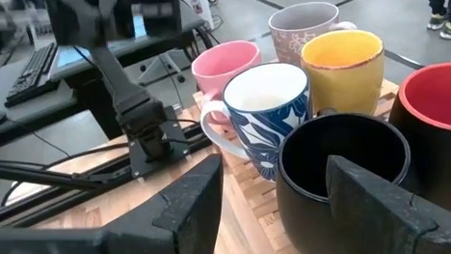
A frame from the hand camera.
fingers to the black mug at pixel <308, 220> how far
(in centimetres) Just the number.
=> 11.3
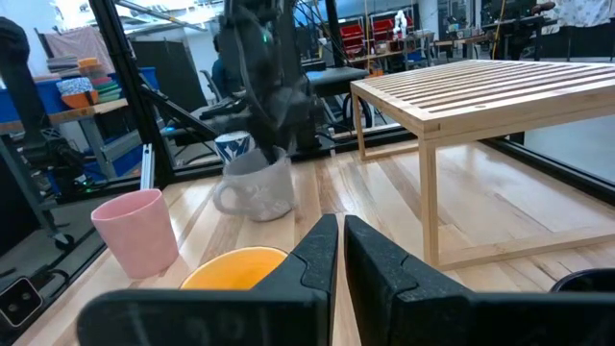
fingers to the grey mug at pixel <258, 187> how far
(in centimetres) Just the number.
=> 37.8
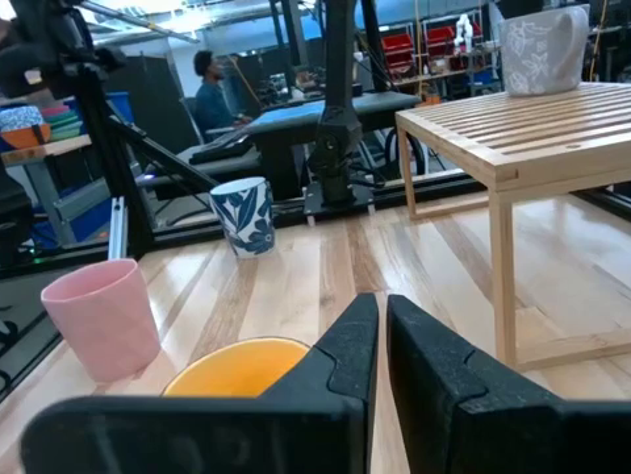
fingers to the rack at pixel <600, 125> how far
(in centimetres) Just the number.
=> 31.0
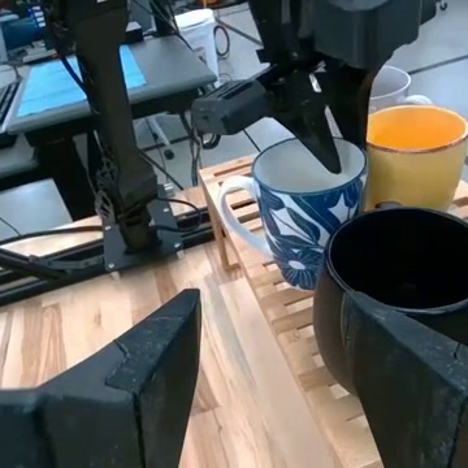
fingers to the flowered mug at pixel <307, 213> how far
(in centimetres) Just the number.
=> 19.2
